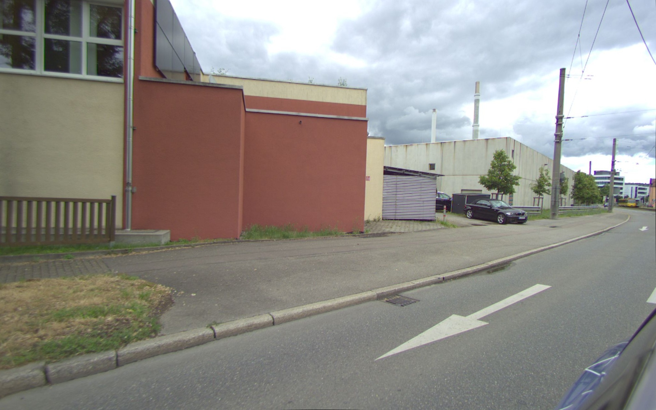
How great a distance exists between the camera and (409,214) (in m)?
16.5

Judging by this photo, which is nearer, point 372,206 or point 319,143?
point 319,143

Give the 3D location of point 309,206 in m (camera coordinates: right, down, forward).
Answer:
(-0.50, 0.17, 11.87)

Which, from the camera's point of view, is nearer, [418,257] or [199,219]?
[418,257]

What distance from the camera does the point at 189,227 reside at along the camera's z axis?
8.79m

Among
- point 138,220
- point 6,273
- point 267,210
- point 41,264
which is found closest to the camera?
point 6,273

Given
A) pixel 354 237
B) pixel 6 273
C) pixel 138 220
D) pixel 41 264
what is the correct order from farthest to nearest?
pixel 354 237 > pixel 138 220 > pixel 41 264 > pixel 6 273

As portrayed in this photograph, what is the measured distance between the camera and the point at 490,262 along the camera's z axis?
27.3 feet

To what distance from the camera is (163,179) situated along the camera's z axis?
340 inches

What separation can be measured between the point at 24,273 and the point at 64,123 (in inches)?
173

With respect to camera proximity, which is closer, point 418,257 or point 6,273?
point 6,273

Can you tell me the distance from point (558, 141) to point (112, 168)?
96.4 ft

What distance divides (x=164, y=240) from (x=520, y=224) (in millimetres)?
18083

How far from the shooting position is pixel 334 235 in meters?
11.0

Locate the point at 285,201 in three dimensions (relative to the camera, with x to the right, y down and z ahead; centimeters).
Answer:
(-131, 2, 1171)

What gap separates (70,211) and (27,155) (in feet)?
5.12

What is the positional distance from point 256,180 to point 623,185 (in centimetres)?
6269

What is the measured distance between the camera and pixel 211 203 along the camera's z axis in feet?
29.1

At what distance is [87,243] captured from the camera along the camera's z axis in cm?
747

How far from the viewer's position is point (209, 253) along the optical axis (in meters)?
7.19

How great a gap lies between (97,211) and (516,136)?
122 feet

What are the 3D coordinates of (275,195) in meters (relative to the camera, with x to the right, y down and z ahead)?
(-1.66, -0.19, 11.66)

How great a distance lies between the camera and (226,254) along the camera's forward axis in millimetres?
7166
